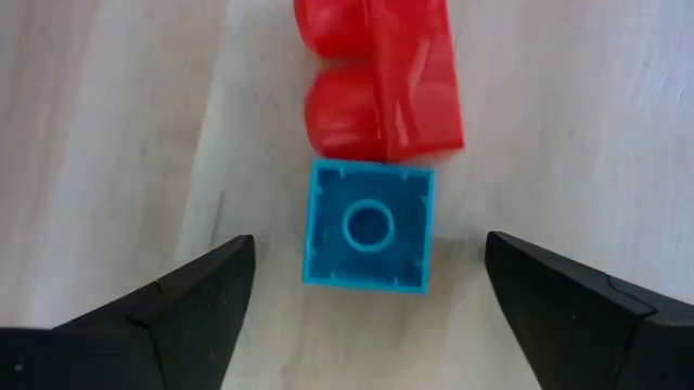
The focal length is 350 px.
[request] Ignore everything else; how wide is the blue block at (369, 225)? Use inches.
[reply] 1.2
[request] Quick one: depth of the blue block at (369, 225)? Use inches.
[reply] 3.7
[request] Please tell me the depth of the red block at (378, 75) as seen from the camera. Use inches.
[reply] 3.4
